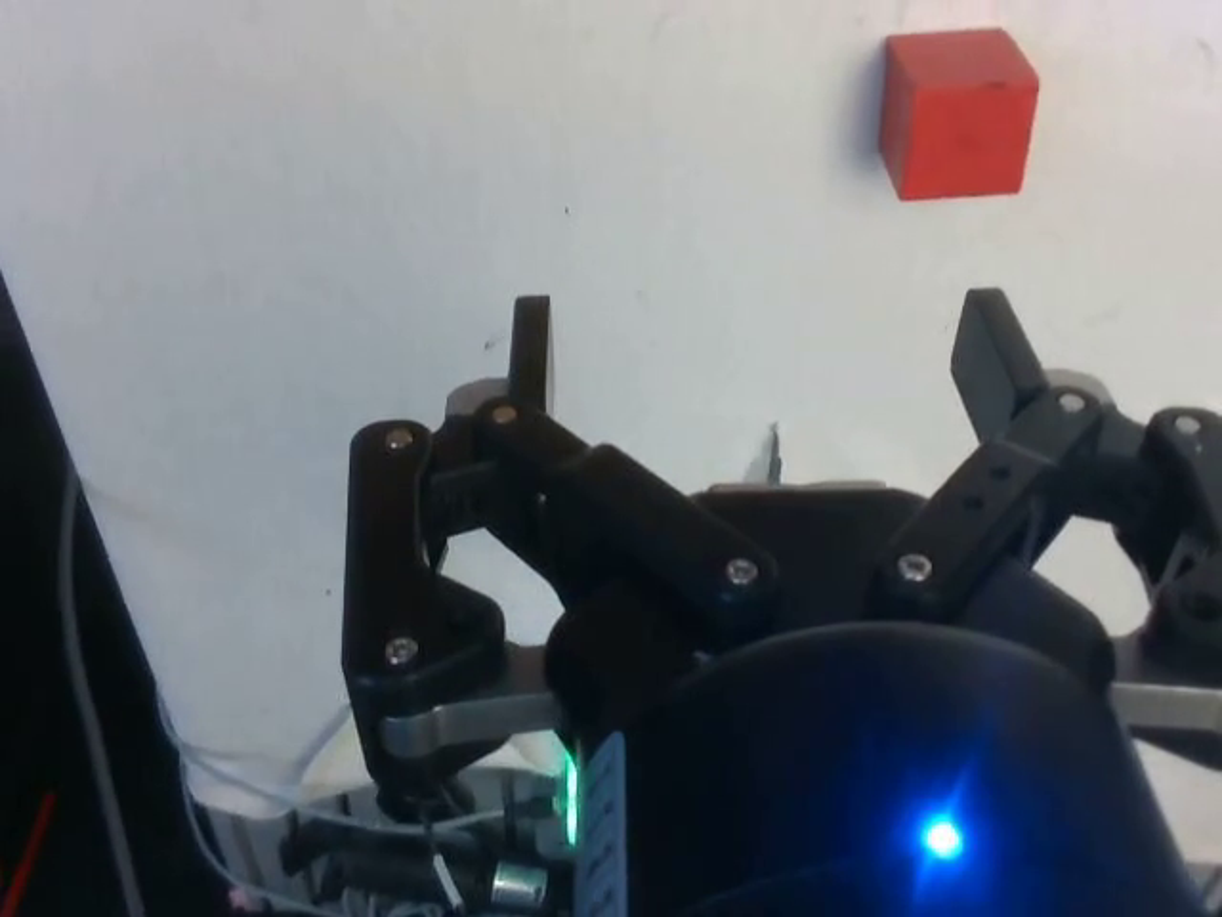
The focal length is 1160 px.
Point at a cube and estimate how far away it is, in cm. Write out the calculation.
Pixel: (959, 115)
Edges: (881, 114), (1035, 114)
Span in the image = 1035 - 881 = 154 px
Real span ≈ 6.3 cm
Depth = focal length * real span / span in the image = 1160 * 6.3 / 154 = 47.5 cm
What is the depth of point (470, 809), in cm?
85.0
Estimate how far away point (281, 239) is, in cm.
54.1
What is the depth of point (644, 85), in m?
0.491
